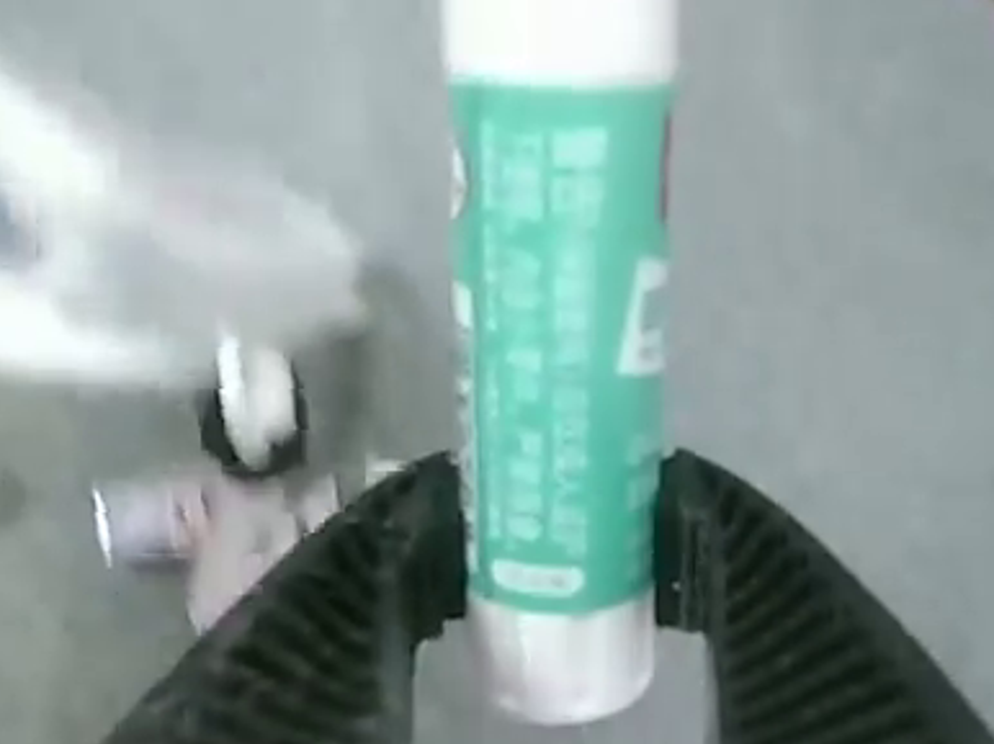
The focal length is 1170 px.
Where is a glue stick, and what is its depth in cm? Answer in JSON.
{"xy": [557, 222], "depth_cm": 11.3}
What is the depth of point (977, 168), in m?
0.439
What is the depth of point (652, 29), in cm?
11.2
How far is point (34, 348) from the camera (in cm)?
32.2
